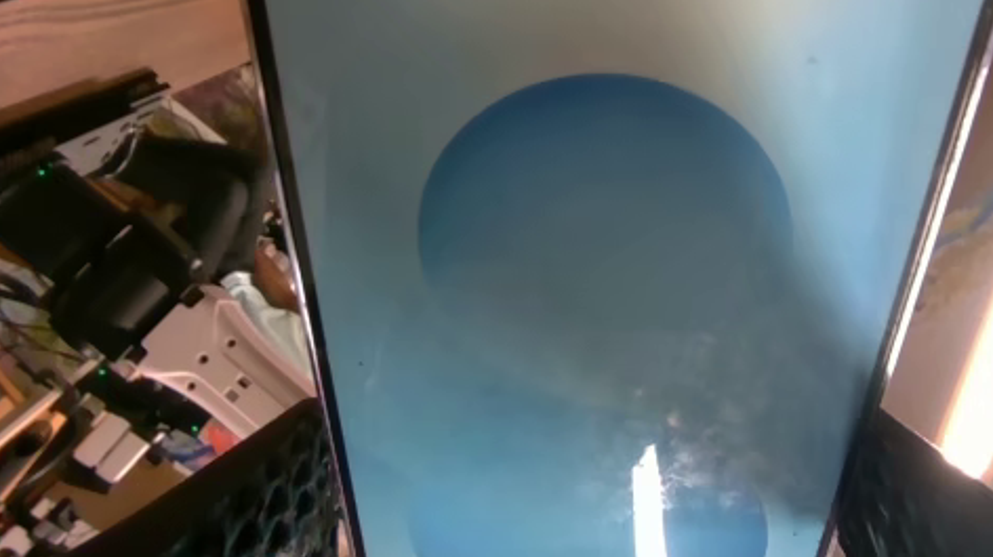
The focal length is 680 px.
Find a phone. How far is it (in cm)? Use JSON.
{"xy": [621, 22], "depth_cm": 6.5}
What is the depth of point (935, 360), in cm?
253.6
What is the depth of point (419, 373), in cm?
8.5
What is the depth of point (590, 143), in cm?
7.1
